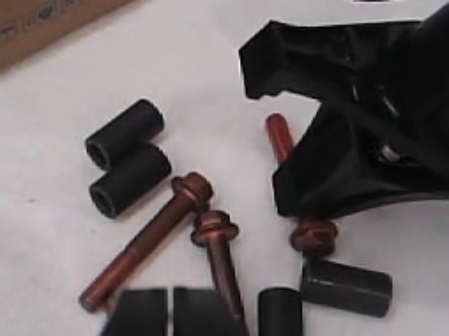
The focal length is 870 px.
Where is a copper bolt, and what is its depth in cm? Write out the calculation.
Position in the image: (191, 190)
Opposite edges: (80, 300), (206, 178)
Apparent span = √((206 - 80)² + (300 - 178)²) = 175 px
True span ≈ 7.3 cm
Distance from the camera = focal length × true span / apparent span = 870 × 7.3 / 175 = 36.3 cm
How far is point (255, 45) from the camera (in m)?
0.285
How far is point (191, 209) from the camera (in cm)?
36.8
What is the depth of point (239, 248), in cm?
37.1
